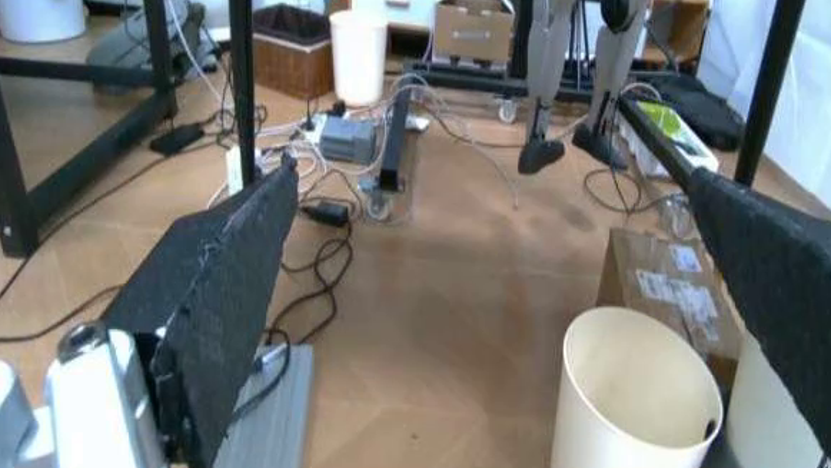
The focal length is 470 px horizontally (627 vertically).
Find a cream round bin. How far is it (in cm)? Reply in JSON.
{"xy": [635, 412], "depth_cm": 79.1}
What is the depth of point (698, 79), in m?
2.346
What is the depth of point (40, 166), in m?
1.450
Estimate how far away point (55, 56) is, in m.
2.176
